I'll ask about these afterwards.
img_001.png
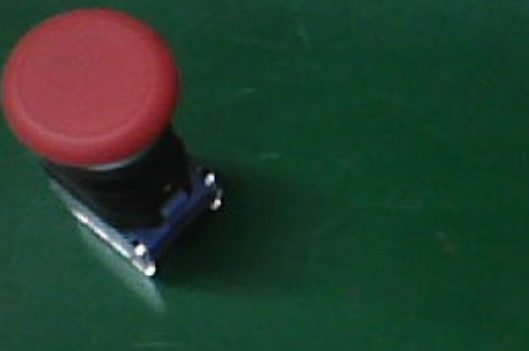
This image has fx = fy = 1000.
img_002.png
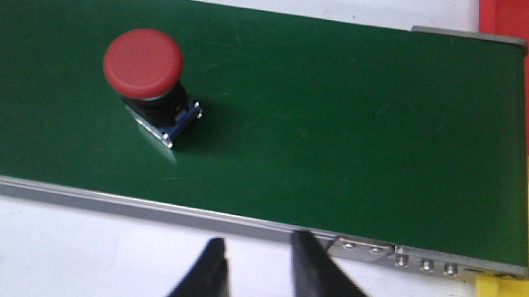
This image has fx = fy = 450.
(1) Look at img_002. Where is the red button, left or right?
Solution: left
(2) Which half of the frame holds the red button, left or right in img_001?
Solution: left
